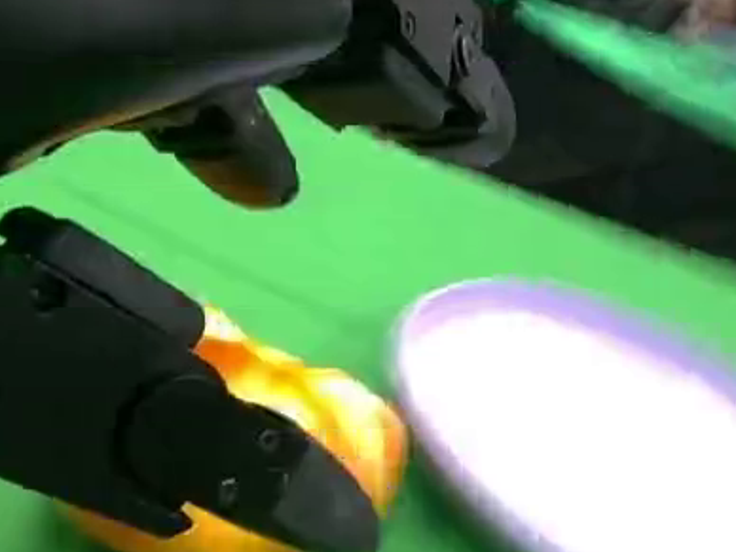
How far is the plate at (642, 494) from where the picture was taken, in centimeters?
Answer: 28.5 cm
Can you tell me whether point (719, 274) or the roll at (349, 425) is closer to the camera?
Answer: the roll at (349, 425)
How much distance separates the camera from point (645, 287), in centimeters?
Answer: 48.9 cm
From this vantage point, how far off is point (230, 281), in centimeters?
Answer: 33.8 cm
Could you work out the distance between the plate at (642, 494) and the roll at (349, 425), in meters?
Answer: 0.140 m
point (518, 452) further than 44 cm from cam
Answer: no
